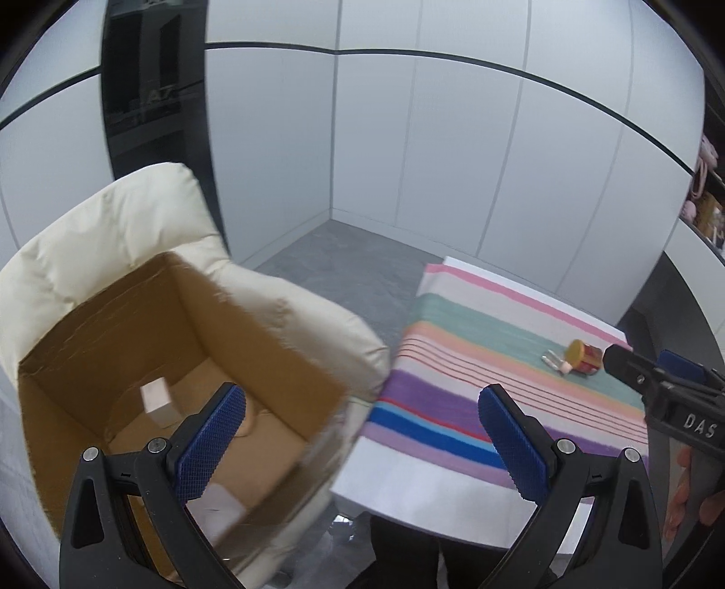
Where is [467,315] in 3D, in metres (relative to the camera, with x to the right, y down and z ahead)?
(0.198, 0.017, 0.490)

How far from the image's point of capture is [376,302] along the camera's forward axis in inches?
46.07

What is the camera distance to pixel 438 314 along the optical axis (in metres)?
0.483

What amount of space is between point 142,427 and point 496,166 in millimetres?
1419

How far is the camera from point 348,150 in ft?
4.374

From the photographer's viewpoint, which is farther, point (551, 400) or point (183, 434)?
point (551, 400)

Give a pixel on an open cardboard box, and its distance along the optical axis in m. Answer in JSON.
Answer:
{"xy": [254, 326], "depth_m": 0.223}

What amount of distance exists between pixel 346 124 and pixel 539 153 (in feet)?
3.157

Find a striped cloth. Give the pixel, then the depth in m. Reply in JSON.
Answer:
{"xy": [453, 358], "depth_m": 0.418}

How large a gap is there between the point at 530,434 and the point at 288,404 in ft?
0.865

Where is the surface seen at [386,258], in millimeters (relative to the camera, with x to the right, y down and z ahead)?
(133, -247, 1411)

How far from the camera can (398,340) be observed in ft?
3.389

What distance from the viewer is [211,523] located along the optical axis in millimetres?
224

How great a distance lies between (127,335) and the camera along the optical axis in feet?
0.911

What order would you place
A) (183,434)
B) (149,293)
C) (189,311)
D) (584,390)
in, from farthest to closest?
(584,390), (189,311), (149,293), (183,434)

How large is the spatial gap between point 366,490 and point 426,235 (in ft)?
4.366

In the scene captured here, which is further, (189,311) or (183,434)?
(189,311)

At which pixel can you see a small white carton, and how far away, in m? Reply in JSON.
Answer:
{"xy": [157, 401], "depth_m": 0.297}

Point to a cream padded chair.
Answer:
(113,218)

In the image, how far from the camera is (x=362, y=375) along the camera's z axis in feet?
1.235

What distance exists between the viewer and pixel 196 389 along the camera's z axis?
37.8 centimetres
